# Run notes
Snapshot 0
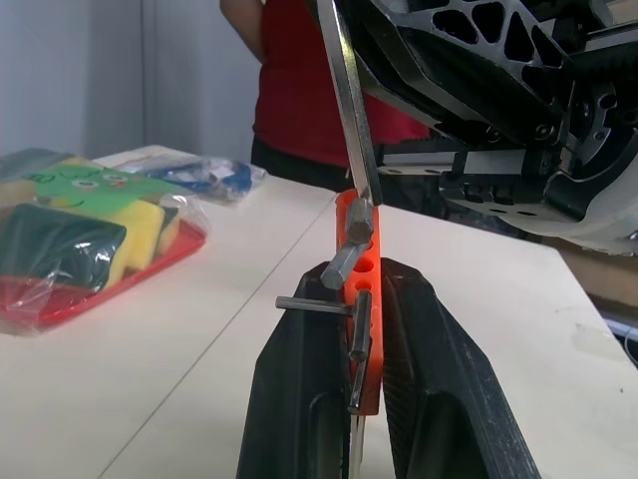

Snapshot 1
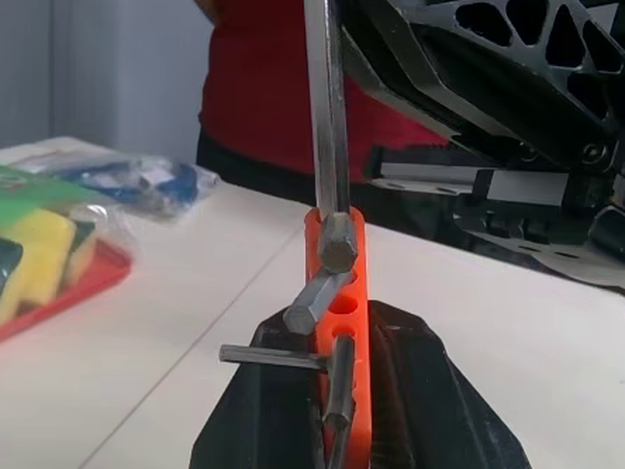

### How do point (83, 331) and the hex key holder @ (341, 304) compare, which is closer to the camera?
the hex key holder @ (341, 304)

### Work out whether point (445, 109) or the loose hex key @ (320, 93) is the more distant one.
point (445, 109)

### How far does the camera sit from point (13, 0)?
approximately 87.0 cm

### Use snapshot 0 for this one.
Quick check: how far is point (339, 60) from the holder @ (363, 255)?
approximately 3.8 cm

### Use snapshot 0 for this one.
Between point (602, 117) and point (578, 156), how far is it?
approximately 1.1 cm

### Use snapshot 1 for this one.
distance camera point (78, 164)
approximately 62.6 cm

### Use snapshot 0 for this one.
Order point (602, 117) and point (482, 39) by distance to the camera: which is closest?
point (482, 39)

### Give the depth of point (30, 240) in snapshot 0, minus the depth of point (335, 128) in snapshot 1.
21.4 cm

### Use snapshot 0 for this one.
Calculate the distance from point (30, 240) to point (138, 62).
approximately 77.2 cm

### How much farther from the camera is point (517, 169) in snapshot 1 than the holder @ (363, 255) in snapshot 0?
3.3 cm

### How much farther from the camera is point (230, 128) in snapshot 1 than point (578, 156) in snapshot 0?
71.9 cm

